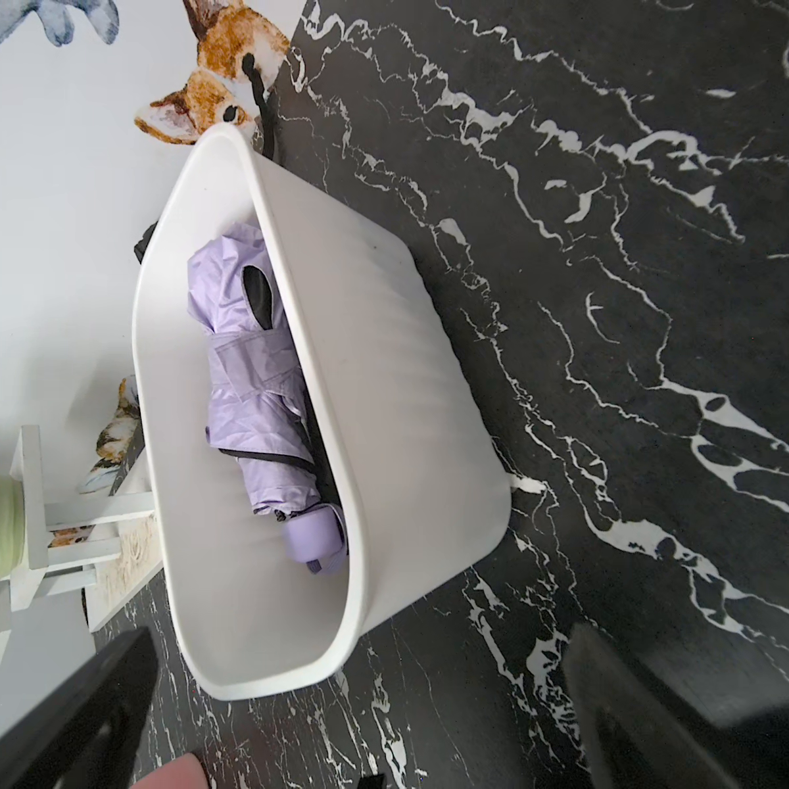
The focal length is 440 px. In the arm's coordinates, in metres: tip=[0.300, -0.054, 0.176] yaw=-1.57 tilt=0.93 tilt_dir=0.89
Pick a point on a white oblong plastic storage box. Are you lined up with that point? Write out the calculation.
White oblong plastic storage box: pixel (269, 622)
Where the gripper would land if lowered straight down: (619, 533)
Offset right in the image ≈ -0.150 m
Offset up in the image ≈ -0.056 m
Image right, in the arm's axes = (cos(yaw), sin(yaw)) = (cos(-1.57), sin(-1.57)) = (0.001, -1.000)
Image up, in the arm's axes = (-sin(yaw), cos(yaw)) = (1.000, 0.001)
Move = offset right × image right + offset up × image up = -0.150 × (0.001, -1.000) + (-0.056) × (1.000, 0.001) = (-0.056, 0.150) m
New position = tip + move = (0.300, -0.054) + (-0.056, 0.150) = (0.244, 0.096) m
Distance to move = √((-0.056)² + 0.150²) = 0.160 m
Lined up (within 0.02 m)? 0.160 ≥ 0.02, so no
